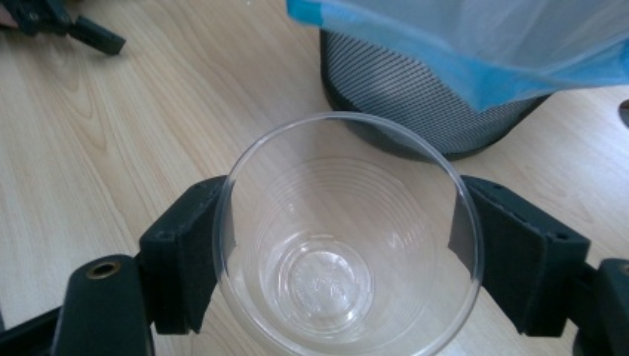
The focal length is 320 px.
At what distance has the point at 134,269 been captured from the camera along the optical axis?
2.51 inches

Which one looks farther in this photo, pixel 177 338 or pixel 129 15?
pixel 129 15

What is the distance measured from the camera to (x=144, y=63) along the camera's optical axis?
0.32m

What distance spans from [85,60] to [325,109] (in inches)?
9.65

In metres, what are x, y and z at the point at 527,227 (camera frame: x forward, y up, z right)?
(0.072, -0.011, 0.048)

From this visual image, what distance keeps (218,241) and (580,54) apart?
6.77 inches

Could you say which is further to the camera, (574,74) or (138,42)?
(138,42)

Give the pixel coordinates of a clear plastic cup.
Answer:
(344, 245)

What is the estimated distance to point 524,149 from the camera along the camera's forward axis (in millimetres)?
276

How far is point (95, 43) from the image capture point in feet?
0.98

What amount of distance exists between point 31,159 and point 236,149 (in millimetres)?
171

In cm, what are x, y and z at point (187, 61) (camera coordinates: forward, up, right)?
(31.8, 11.5, -12.5)

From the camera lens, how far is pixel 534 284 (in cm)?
7.0

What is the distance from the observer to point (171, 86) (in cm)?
30.3

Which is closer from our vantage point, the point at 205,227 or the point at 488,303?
the point at 205,227

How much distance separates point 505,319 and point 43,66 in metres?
0.45

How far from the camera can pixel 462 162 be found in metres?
0.27

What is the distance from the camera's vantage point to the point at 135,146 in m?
0.27
